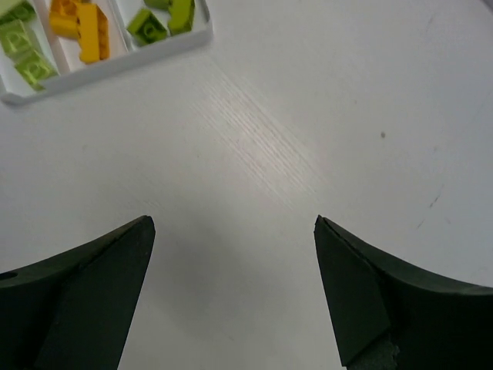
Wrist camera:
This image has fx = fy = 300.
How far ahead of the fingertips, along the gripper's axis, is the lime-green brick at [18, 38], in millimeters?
It's 267 mm.

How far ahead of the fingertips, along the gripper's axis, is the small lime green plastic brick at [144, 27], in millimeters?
It's 272 mm.

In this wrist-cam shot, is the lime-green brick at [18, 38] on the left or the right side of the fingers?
left

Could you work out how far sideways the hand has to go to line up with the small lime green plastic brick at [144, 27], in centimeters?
11.1 cm left, roughly.

